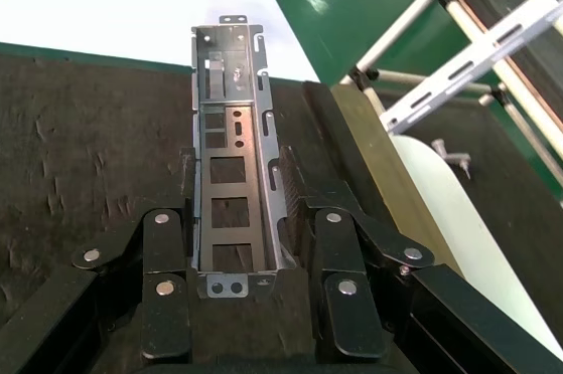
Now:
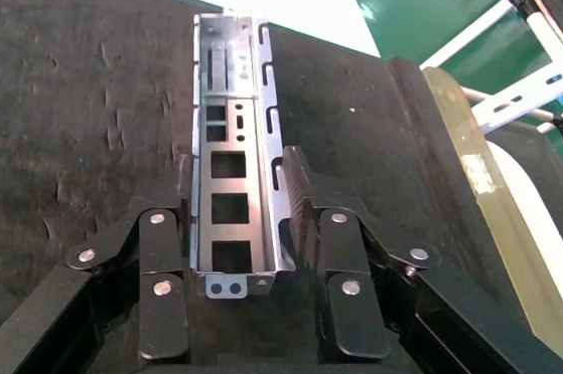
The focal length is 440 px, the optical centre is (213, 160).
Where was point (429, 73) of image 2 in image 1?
[338, 91]
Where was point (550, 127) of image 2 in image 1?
[489, 98]
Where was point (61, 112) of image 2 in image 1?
[6, 189]
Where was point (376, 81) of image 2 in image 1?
[290, 107]
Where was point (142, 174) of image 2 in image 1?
[82, 231]
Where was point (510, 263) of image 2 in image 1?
hidden
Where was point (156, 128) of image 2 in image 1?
[91, 188]
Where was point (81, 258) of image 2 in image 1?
on the gripper
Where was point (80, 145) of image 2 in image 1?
[25, 216]
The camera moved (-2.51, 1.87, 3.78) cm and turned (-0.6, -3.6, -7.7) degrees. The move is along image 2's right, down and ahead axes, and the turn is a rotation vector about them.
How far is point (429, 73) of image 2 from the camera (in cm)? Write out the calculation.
Match in image 1: (338, 91)
Lens distortion: small
With the camera's turn undone = (338, 91) rotated by (0.6, 3.6, 7.7) degrees = (377, 104)
Parallax in x = 377 - 429 = -52 px
Pixels from centre = 377 - 213 = 164 px
Depth = (focal length * move right - pixels from centre * move ahead) / parallax = (440 * (-2.51) - 164 * 3.78) / (-52) = (-1104.4 - 619.92) / (-52) = -1724.32 / (-52) = 33.2 cm
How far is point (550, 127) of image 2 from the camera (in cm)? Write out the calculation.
Match in image 1: (489, 98)
Lens distortion: small
With the camera's turn undone = (489, 98) rotated by (0.6, 3.6, 7.7) degrees = (536, 132)
Parallax in x = 536 - 550 = -14 px
Pixels from centre = 536 - 213 = 323 px
Depth = (focal length * move right - pixels from centre * move ahead) / parallax = (440 * (-2.51) - 323 * 3.78) / (-14) = (-1104.4 - 1220.94) / (-14) = -2325.34 / (-14) = 166.1 cm
